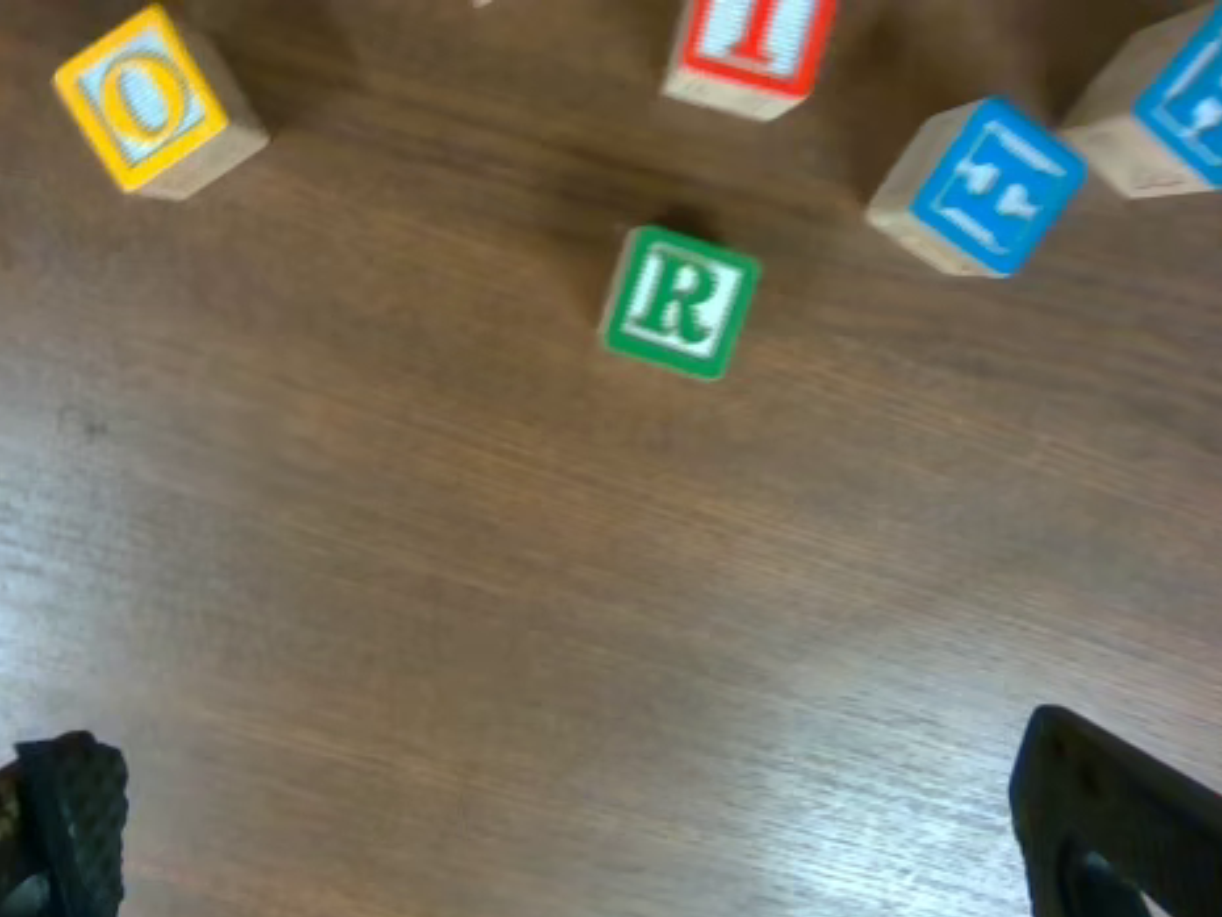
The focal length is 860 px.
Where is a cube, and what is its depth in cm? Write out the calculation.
Position in the image: (981, 185)
Endpoints: (912, 145), (1042, 235)
Size in pixels = √((1042 − 912)² + (235 − 145)²) = 158 px
Physical size ≈ 3.8 cm
Depth = focal length × physical size / size in pixels = 860 × 3.8 / 158 = 20.7 cm
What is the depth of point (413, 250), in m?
0.231
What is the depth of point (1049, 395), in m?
0.236
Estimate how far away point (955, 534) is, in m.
0.246
